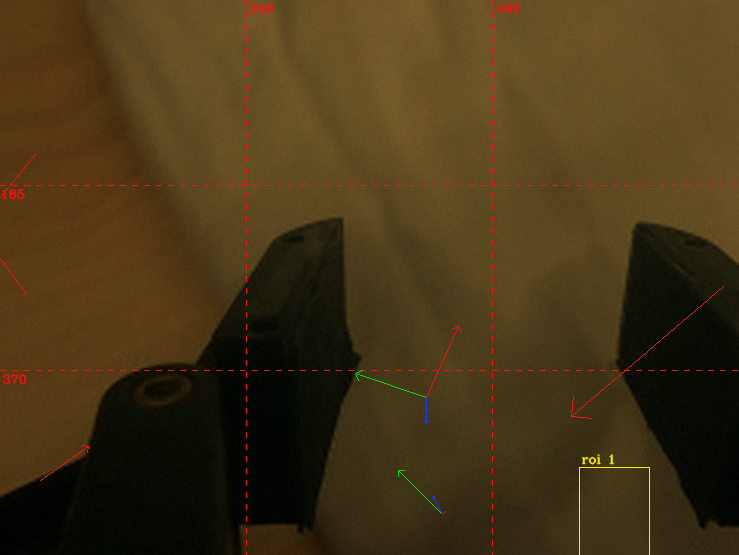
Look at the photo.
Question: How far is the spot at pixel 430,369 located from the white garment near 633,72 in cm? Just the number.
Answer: 9.0

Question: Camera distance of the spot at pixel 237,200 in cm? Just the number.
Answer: 14.6

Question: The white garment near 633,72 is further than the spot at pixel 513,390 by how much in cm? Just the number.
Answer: 2.9

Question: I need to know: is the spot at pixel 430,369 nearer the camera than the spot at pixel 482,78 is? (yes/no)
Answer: Yes

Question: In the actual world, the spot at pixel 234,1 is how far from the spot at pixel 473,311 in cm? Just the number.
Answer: 9.9

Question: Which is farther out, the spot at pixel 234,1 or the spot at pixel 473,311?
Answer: spot at pixel 234,1

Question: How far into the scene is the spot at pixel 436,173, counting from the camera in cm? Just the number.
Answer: 14.6

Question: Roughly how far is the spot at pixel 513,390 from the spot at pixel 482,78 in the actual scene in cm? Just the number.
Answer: 7.5

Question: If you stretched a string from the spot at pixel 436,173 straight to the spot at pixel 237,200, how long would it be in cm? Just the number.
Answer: 4.4

